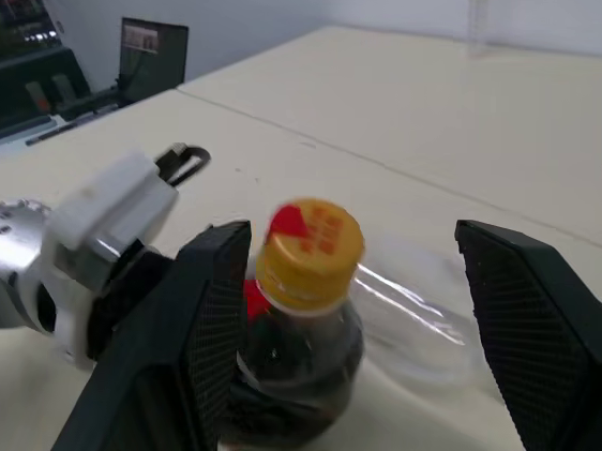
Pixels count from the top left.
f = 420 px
Exceeds 4 centimetres in width: the orange-yellow cap? Reply YES or NO. NO
How far from the camera would you say the orange-yellow cap is? Round it. roughly 12 centimetres
